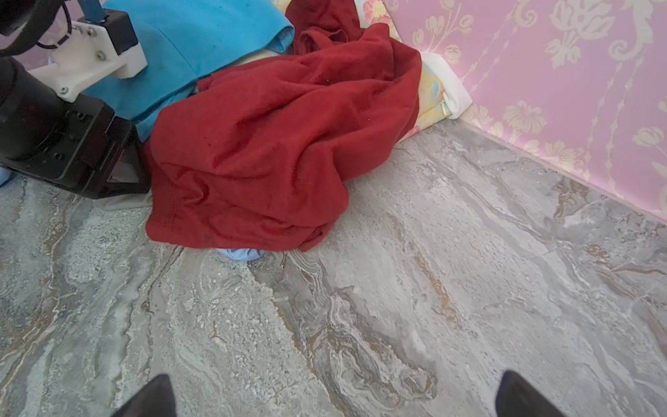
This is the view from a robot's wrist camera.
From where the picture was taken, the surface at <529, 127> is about 44.5 centimetres away.
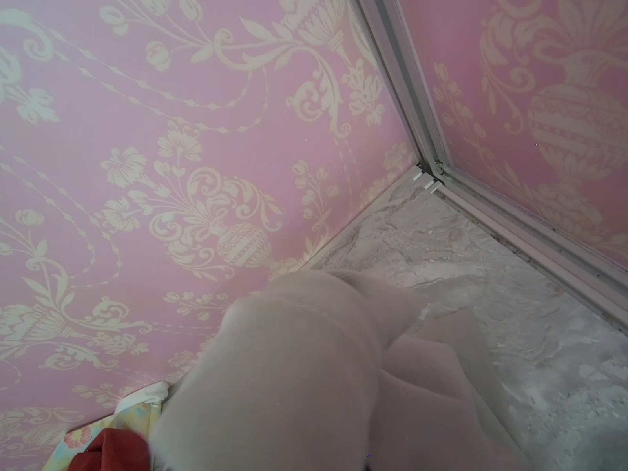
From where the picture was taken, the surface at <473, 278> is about 31.9 centimetres away.
